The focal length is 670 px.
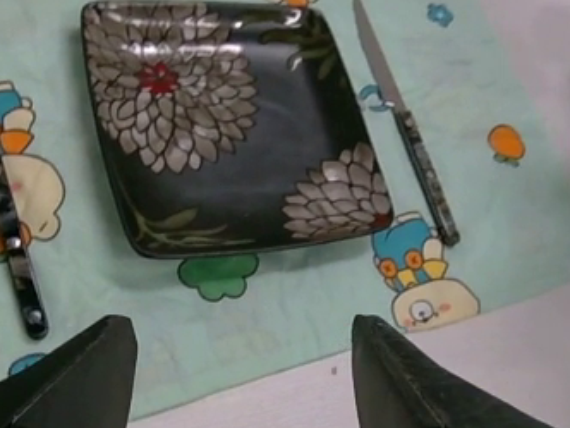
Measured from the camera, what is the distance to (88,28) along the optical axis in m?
0.443

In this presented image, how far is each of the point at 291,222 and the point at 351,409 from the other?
0.129 meters

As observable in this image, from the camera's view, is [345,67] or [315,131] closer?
[315,131]

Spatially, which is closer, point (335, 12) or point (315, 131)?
point (315, 131)

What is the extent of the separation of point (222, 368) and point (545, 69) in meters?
0.431

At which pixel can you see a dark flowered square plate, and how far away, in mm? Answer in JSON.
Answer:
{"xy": [227, 124], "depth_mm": 474}

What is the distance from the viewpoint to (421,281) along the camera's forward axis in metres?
0.487

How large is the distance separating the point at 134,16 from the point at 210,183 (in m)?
0.128

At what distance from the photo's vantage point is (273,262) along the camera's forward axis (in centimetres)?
44.9

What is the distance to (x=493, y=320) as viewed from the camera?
49.7cm

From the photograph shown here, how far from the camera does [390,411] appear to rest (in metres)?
0.103

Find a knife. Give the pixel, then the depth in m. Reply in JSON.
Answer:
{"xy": [412, 146], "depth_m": 0.532}

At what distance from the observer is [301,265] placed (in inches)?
17.95

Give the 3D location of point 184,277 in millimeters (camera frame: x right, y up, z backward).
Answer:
(-63, -40, -421)

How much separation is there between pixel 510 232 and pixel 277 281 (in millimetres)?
209

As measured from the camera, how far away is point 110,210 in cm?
42.1

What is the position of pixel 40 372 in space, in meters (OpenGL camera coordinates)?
(-0.039, -0.025, -0.104)

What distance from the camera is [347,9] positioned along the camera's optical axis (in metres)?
0.577

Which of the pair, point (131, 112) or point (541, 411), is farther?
point (541, 411)
